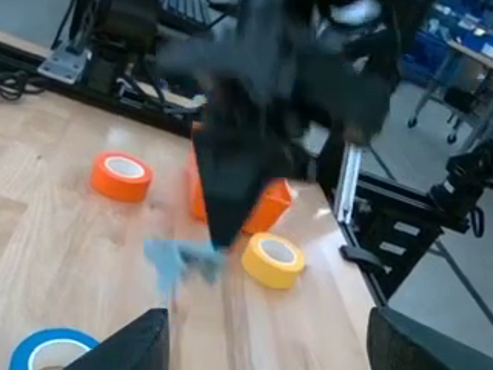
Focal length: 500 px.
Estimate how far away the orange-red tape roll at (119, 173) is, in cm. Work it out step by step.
Physical size: about 5.9 cm
Opposite edges: (92, 167), (148, 186)
Apparent size = sqrt((148 - 92)^2 + (186 - 167)^2) = 59 px
Distance = focal length * physical size / apparent size = 500 * 5.9 / 59 = 50.0 cm
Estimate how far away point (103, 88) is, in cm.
69.2
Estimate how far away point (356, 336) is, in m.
0.474
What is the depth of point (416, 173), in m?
3.506
